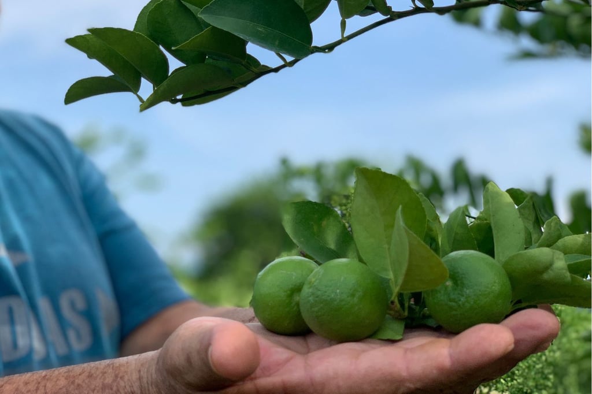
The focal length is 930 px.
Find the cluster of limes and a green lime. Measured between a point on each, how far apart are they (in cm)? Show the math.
Cluster of limes: pixel (368, 296), depth ≈ 47.5 cm
Green lime: pixel (344, 300), depth ≈ 47.3 cm
Offset in the image plane ≈ 1.3 cm
Depth offset = 47.5 − 47.3 = 0.2 cm
Distance = √(offset in the image plane² + depth offset²) = √(1.3² + 0.2²) = 1.3 cm
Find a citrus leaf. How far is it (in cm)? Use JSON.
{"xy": [383, 214], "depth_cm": 46.8}
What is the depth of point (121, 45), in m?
0.476
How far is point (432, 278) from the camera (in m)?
0.439
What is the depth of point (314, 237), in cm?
53.4
